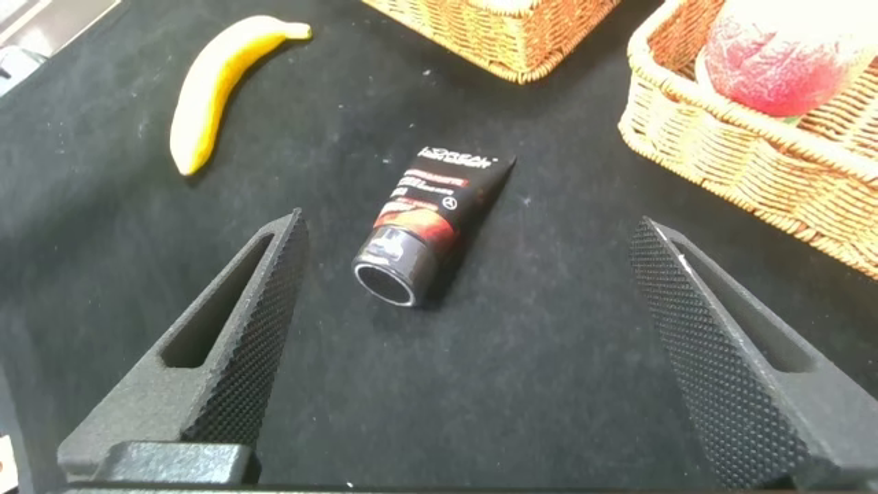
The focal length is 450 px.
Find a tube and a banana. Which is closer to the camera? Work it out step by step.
Tube: pixel (449, 183), depth: about 29.5 cm
Banana: pixel (257, 33), depth: about 43.3 cm
Comparison: 29.5 < 43.3
Closer: tube
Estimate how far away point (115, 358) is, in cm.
34.1
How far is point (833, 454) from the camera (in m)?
0.063
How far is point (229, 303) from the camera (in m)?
0.095
